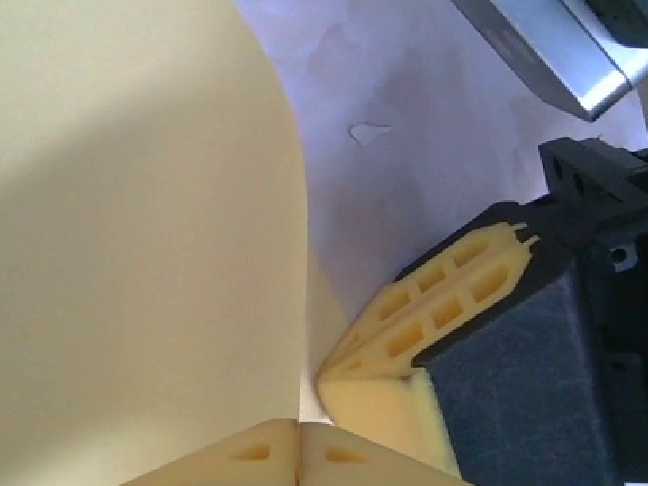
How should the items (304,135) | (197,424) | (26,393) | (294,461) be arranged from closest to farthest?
(294,461) < (26,393) < (197,424) < (304,135)

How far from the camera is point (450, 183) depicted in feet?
0.661

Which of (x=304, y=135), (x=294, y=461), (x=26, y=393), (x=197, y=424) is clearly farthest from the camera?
(x=304, y=135)

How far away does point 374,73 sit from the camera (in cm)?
18.1

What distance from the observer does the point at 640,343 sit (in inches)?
5.30

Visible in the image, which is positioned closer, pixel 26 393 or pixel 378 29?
pixel 26 393

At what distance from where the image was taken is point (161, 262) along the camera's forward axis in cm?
13.6

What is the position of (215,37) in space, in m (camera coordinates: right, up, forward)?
(-0.026, 0.049, 0.146)

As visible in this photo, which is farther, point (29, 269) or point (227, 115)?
point (227, 115)

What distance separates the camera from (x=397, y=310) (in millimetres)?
158

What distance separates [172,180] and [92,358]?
42 mm

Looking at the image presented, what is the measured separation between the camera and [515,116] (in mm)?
227

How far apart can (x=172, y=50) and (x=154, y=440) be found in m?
0.086

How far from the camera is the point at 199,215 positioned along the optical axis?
142mm

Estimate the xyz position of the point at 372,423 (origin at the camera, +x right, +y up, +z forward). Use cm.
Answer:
(1.1, -4.3, 15.0)

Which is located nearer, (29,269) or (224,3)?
(29,269)

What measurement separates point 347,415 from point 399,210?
2.44 inches

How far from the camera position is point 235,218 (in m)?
0.148

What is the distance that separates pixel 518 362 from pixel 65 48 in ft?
0.366

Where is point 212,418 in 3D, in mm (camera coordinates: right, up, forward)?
(-26, -40, 143)

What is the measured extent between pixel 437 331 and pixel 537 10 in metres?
0.067

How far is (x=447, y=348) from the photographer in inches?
5.08

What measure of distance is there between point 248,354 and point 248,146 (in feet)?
0.165
